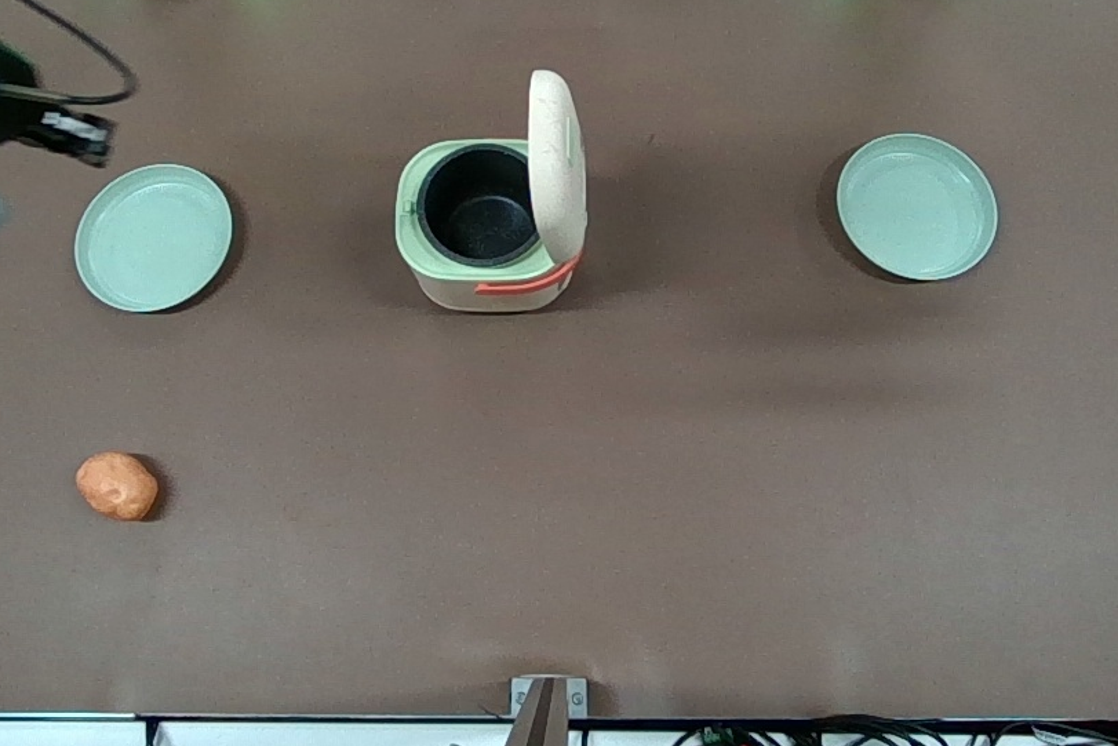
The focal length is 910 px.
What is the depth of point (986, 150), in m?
1.175
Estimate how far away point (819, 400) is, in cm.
107.1
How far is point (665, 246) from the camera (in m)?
1.140
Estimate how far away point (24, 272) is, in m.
1.145
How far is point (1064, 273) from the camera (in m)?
1.122
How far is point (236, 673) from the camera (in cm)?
97.8
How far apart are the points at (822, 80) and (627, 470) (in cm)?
58.7
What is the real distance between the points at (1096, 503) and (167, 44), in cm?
130.3
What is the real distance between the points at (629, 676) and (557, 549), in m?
0.149
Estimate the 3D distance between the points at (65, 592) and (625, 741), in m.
0.636
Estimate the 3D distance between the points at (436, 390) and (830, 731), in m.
0.561
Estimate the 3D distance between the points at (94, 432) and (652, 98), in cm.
81.1
